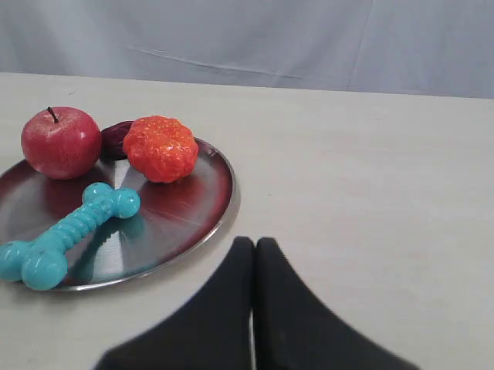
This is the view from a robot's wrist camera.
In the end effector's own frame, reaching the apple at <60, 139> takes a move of 195 mm to the left, 38 mm down and 295 mm forward.
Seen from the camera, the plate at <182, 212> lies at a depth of 395 mm.
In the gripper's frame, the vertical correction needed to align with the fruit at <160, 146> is 46 mm down.
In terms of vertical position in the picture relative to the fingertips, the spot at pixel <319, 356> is further down.
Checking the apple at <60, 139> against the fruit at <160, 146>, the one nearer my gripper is the fruit.
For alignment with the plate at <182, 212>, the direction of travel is left.
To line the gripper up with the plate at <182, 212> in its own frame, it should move 65 mm to the left and 106 mm down.
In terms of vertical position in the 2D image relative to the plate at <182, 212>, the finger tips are further down.
